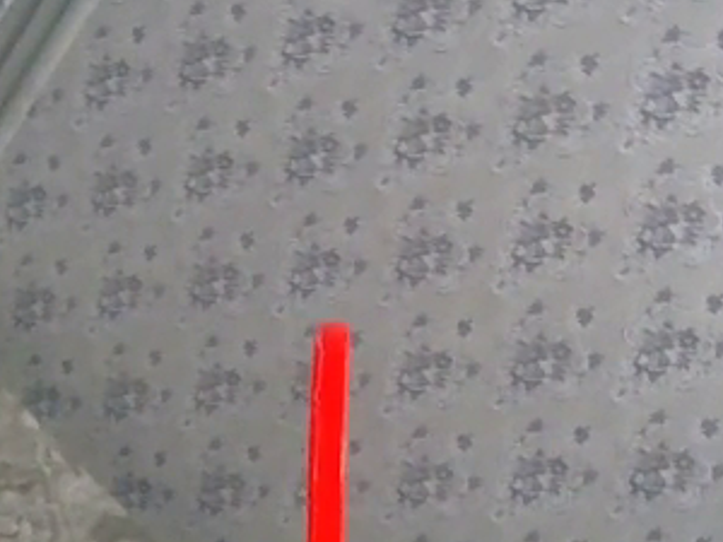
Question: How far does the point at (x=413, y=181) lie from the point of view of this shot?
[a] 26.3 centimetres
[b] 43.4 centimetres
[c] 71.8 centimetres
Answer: [c] 71.8 centimetres

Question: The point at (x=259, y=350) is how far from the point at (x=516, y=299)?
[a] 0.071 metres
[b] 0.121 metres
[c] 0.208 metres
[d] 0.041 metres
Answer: [c] 0.208 metres

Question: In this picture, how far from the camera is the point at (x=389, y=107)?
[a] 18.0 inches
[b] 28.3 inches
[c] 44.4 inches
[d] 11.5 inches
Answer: [b] 28.3 inches

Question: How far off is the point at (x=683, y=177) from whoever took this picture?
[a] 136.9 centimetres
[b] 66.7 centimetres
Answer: [b] 66.7 centimetres

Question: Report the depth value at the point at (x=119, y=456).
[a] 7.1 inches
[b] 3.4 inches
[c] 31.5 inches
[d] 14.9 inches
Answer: [c] 31.5 inches

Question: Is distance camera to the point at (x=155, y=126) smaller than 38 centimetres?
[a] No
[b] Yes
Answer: [a] No

